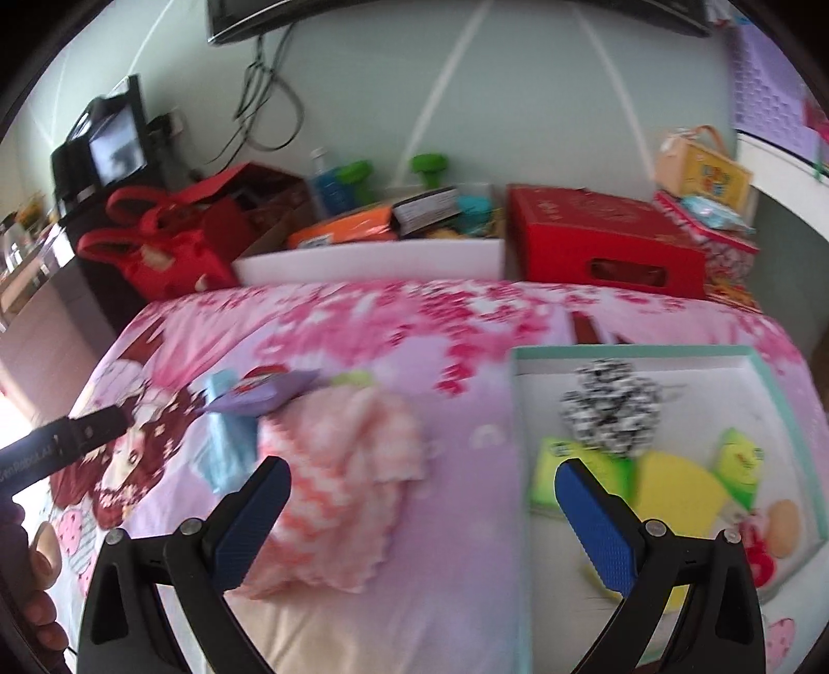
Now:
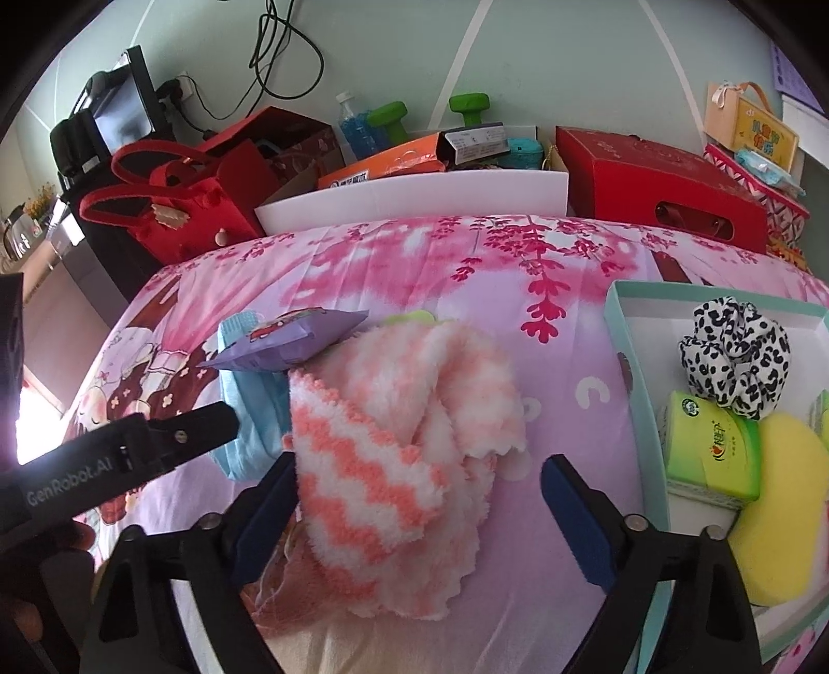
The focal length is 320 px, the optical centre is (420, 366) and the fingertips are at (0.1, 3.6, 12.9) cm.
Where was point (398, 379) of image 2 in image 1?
[331, 427]
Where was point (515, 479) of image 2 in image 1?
[419, 498]
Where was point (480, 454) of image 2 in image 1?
[386, 479]
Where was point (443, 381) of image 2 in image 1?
[366, 428]
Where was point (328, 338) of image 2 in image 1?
[289, 394]
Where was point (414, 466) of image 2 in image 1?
[332, 480]
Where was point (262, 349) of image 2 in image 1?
[242, 402]
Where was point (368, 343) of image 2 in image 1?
[315, 400]
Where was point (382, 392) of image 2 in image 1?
[320, 435]
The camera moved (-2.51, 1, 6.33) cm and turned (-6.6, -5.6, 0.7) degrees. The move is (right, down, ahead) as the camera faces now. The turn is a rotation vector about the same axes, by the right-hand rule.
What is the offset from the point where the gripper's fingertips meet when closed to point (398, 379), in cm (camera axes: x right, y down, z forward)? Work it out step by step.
Match in image 1: (331, 427)
Lens distortion: too large to triangulate
Estimated depth ≈ 12.5 cm
Right of the camera = (x − centre x) × depth ÷ focal length = (398 − 420) × 12.5 ÷ 320 = -0.9 cm
Down from the camera = (y − centre y) × depth ÷ focal length = (379 − 366) × 12.5 ÷ 320 = 0.5 cm
Offset = (right, down, depth) − fingertips = (-0.9, 0.5, 12.5) − (0.1, 3.6, 12.9) = (-1.0, -3.1, -0.4) cm
Is that point where the fingertips would close? no
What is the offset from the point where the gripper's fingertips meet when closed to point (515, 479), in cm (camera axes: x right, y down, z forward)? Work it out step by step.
Match in image 1: (419, 498)
Lens distortion: too large to triangulate
Estimated depth ≈ 13.8 cm
Right of the camera ≈ 4.4 cm
Down from the camera ≈ 5.3 cm
Offset = (right, down, depth) − fingertips = (4.4, 5.3, 13.8) − (0.1, 3.6, 12.9) = (4.3, 1.7, 0.9) cm
Is that point where the fingertips would close? maybe
